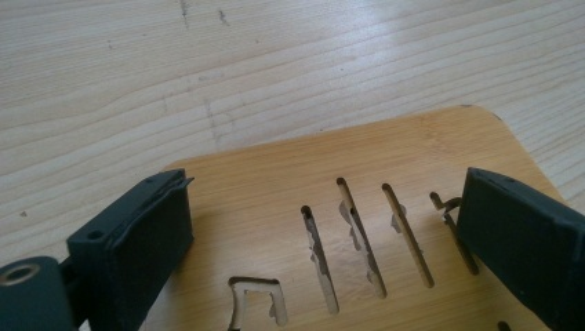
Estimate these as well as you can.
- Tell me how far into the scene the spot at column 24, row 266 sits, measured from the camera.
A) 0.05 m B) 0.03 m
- A)
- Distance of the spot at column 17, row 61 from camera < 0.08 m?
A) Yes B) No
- B)
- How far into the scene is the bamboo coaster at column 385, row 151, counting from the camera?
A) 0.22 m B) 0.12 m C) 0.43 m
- B)
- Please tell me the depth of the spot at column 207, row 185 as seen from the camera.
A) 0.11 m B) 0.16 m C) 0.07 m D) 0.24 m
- A)
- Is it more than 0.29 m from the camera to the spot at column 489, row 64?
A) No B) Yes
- A)
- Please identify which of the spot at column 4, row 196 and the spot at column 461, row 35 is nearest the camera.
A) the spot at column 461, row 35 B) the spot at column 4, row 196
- B)
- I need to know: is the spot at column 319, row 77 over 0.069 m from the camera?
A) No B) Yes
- B)
